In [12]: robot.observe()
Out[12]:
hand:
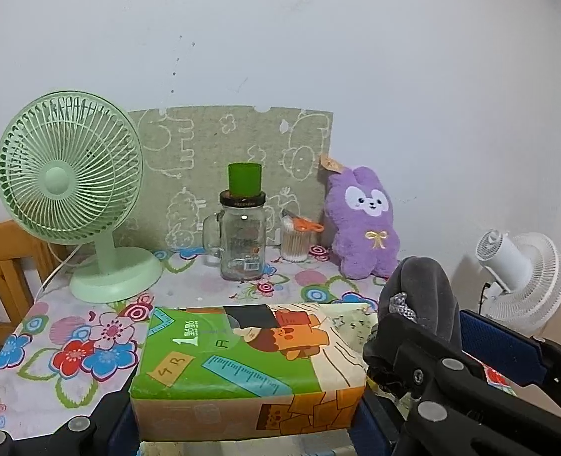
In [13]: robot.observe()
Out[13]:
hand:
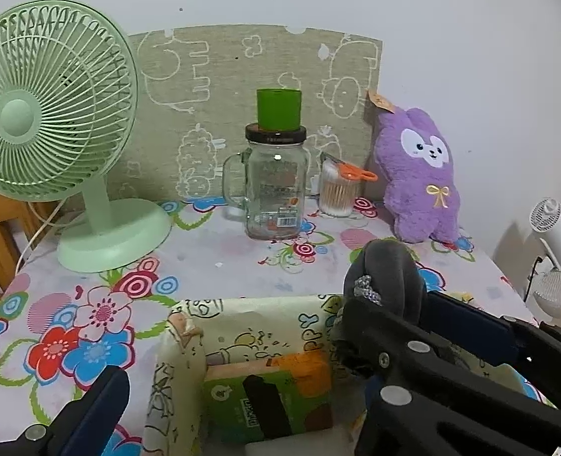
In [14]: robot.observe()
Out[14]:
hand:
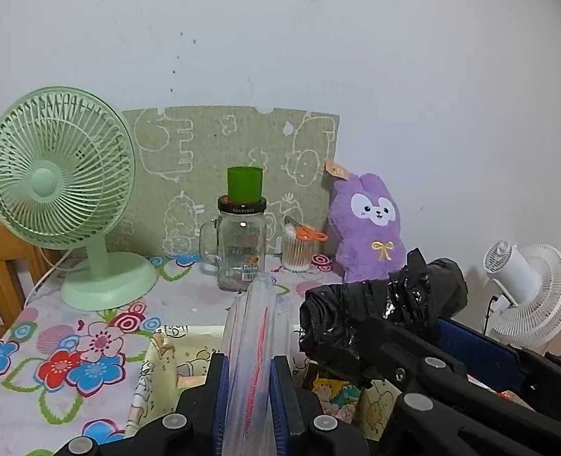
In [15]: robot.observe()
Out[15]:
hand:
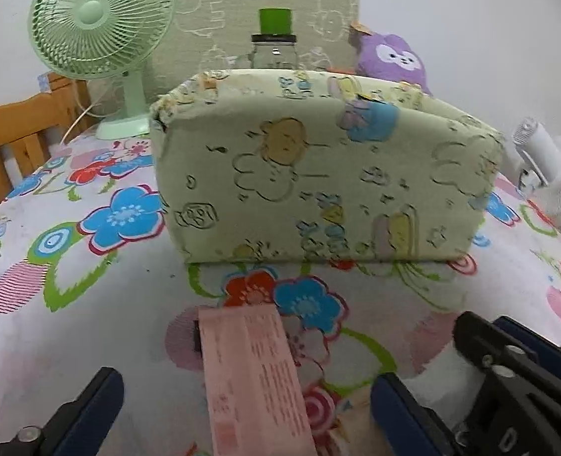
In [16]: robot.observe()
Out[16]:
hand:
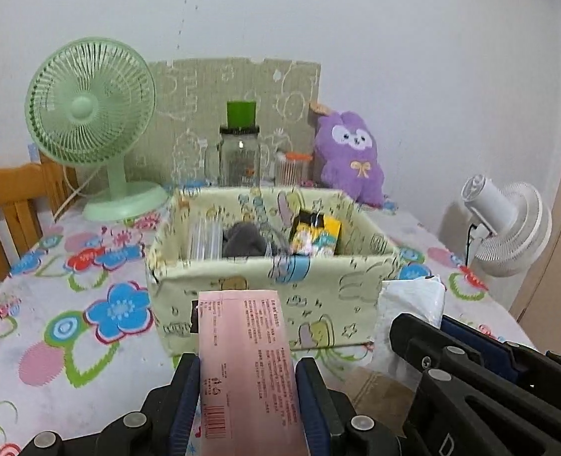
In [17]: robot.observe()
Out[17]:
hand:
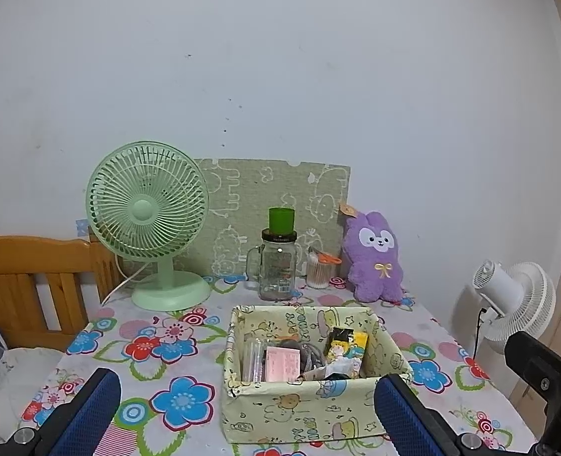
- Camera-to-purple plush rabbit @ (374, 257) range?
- 657 mm
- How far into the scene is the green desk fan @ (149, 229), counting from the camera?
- 473 mm
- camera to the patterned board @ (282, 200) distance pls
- 728 mm
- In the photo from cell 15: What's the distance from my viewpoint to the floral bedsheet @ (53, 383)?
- 107 mm
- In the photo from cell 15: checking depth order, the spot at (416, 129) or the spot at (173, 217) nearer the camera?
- the spot at (416, 129)
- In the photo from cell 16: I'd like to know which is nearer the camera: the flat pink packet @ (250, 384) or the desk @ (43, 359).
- the flat pink packet
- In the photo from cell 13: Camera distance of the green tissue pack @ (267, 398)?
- 153 mm
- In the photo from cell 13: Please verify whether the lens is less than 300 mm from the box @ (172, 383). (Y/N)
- Y
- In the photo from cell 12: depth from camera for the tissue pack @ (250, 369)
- 80 mm
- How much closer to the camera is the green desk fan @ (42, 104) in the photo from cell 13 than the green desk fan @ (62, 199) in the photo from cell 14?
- 102 mm
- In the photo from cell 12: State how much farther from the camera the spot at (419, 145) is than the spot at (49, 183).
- 344 mm
